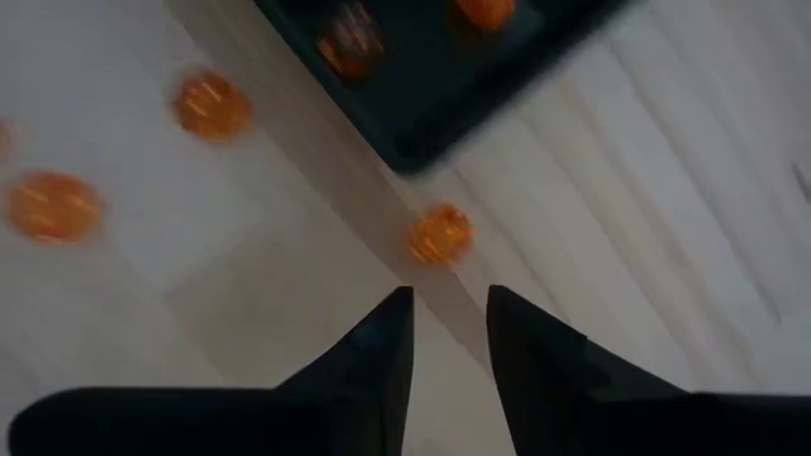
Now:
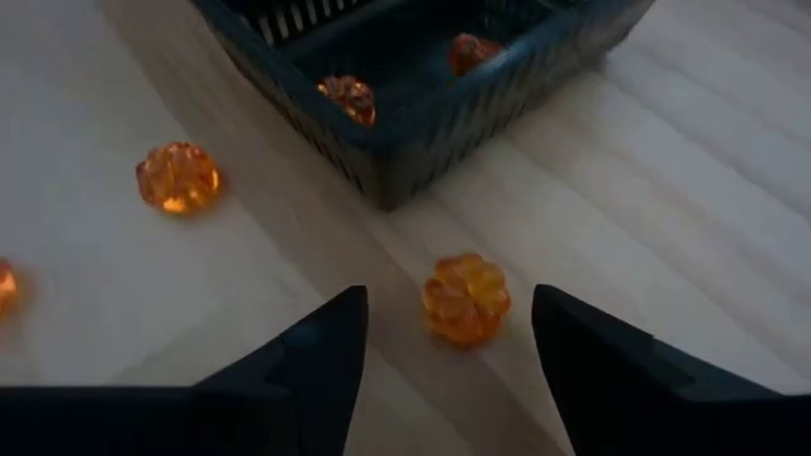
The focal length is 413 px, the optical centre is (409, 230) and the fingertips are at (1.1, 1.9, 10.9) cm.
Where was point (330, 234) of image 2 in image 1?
[346, 169]
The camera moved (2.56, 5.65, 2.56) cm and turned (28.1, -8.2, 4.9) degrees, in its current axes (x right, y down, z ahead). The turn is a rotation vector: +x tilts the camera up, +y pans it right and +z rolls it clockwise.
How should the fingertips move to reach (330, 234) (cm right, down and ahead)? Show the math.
Same point in image 1: (346, 169)
Lens distortion: small
With the camera's turn undone = (346, 169) rotated by (-28.1, 8.2, -4.9) degrees = (409, 381)
Shift in y = 381 - 234 = 147 px
Pixels from centre = 381 - 230 = 151 px
Depth = (focal length * move down - pixels from centre * move ahead) / shift = (413 * 5.65 - 151 * 2.56) / 147 = (2333.45 - 386.56) / 147 = 1946.89 / 147 = 13.2 cm
Right of the camera = (x - centre x) * depth / focal length = (330 - 409) * 13.2 / 413 = -2.5 cm
Down from the camera = (y - centre y) * depth / focal length = (234 - 230) * 13.2 / 413 = 0.1 cm
From the fingertips = (right, down, depth) - fingertips = (-2.5, 0.1, 13.2) - (1.1, 1.9, 10.9) = (-3.6, -1.8, 2.3) cm
Between the fingers? no
